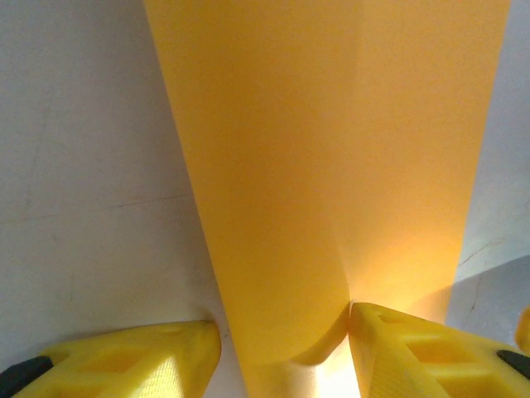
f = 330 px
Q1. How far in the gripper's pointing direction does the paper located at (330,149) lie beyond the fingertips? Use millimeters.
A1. 6 millimeters.

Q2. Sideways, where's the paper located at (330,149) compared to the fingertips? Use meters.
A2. Right by 0.014 meters.

